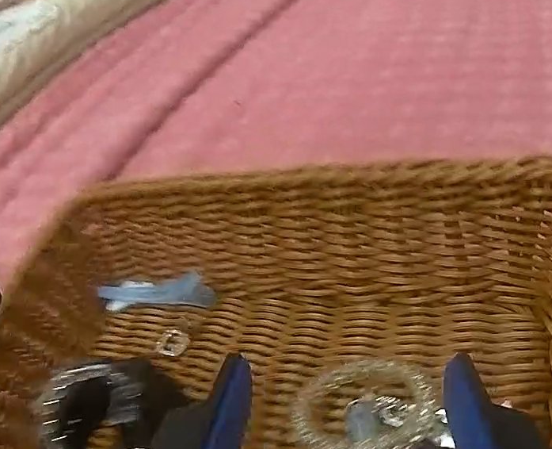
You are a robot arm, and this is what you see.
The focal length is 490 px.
Q: So how far away from us is the small metal charm seen at (173, 343) in this picture? Use inches.
A: 9.3
Q: I wonder if the surface at (103, 58) is further away from the camera than the pale blue hair clip seen at (155, 291).
A: yes
Q: Distance, the surface at (416, 311) to the surface at (173, 325)? Use inches.
A: 4.8
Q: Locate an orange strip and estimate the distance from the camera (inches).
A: not visible
